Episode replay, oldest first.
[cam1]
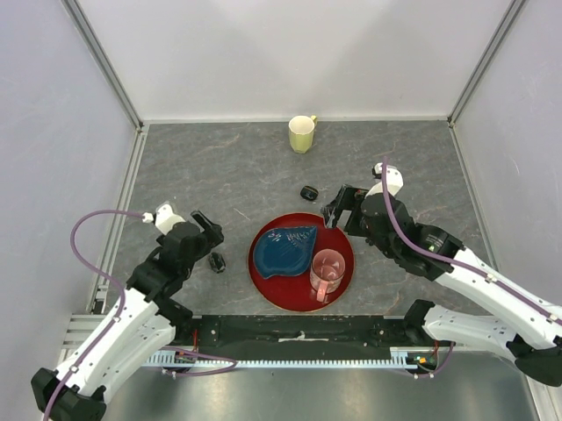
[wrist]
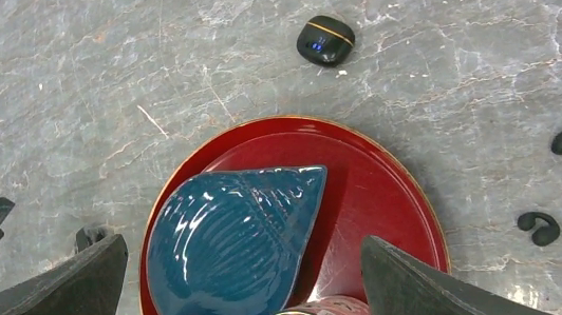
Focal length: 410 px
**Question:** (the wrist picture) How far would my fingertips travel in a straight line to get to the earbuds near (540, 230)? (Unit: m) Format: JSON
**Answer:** {"result_m": 0.265}

